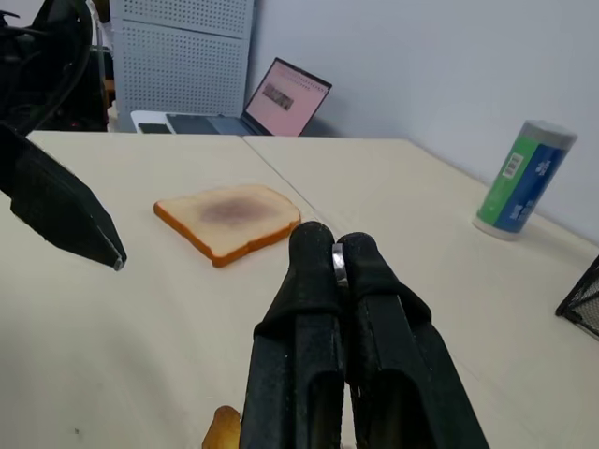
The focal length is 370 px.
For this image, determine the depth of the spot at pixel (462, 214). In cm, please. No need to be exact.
I'd say 52 centimetres.

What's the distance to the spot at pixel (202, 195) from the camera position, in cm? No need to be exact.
It's 39 centimetres away.

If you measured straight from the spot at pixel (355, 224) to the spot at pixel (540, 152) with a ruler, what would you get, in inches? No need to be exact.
Around 9 inches, point to point.

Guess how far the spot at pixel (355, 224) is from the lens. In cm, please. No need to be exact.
Maybe 43 centimetres.

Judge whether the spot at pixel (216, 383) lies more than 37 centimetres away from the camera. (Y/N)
N.

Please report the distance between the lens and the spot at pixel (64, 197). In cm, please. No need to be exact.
Somewhere near 13 centimetres.

